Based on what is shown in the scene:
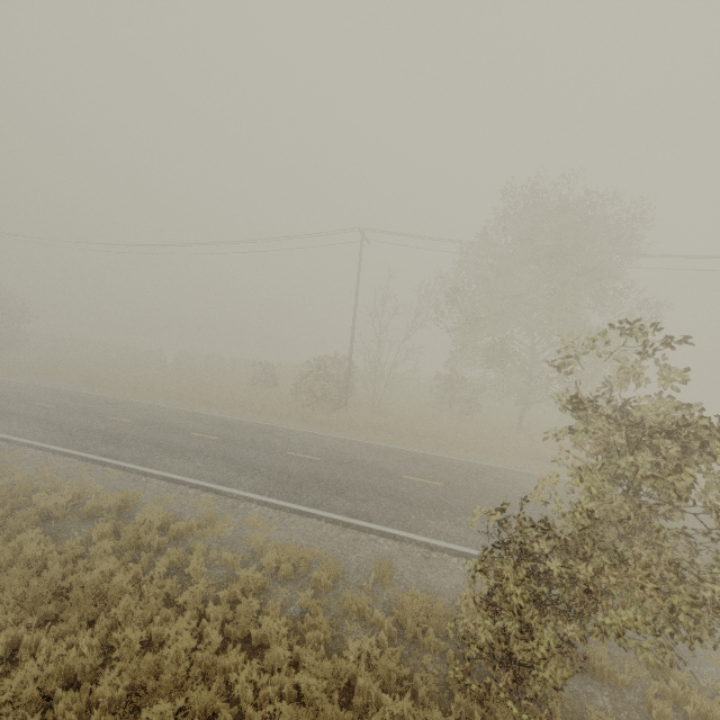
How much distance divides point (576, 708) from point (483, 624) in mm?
2892

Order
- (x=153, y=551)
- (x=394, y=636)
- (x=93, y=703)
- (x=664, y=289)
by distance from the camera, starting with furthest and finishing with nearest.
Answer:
(x=664, y=289)
(x=153, y=551)
(x=394, y=636)
(x=93, y=703)

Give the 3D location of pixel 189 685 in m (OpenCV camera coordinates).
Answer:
(-2.64, 5.05, 5.59)

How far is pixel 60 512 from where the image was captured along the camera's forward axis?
384 inches

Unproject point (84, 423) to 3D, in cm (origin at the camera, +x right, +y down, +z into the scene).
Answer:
(-1282, 296, 1678)

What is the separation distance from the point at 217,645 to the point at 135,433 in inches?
487

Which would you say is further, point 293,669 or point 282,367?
point 282,367

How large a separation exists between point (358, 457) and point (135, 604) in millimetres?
9476

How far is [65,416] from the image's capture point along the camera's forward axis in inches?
689

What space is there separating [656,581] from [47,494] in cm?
1350

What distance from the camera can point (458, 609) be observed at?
7824 millimetres

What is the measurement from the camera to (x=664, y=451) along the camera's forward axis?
532 centimetres

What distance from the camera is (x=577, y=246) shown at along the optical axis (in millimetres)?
17531

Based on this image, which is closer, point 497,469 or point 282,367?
point 497,469

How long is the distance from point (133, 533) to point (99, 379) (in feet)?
73.9

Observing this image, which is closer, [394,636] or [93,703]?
[93,703]

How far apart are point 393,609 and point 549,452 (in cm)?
1372

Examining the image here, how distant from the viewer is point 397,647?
6.41 metres

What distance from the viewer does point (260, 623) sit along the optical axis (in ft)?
23.5

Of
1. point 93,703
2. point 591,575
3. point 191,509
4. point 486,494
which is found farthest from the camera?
point 486,494

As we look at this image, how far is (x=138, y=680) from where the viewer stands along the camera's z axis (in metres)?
5.73
